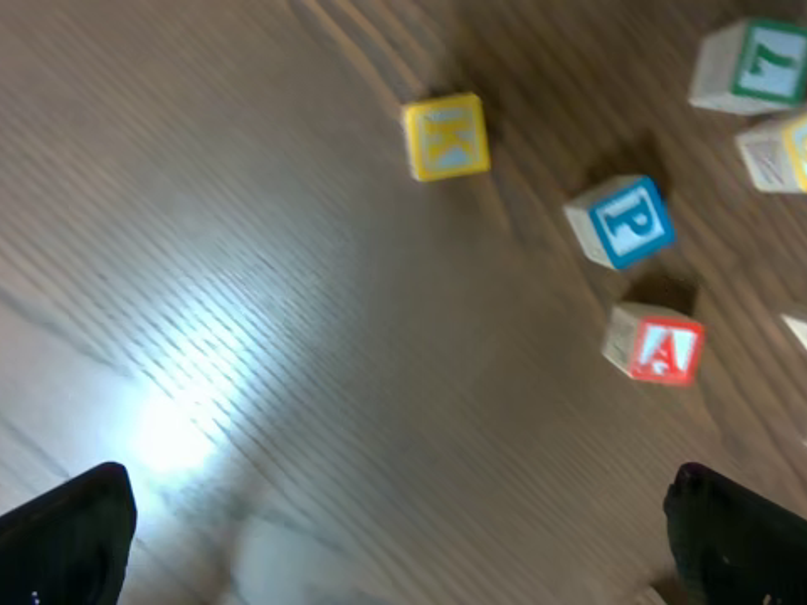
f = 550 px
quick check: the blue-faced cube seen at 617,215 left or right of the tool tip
right

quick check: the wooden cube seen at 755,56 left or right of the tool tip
right

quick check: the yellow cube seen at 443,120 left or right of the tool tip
right

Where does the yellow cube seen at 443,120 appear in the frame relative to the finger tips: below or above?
above

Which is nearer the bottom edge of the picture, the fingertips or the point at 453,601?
the point at 453,601

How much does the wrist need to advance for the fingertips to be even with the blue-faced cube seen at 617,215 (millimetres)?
about 151 mm

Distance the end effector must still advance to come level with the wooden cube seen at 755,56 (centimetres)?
about 16.7 cm

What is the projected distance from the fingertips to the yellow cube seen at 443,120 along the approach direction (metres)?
about 0.158 m

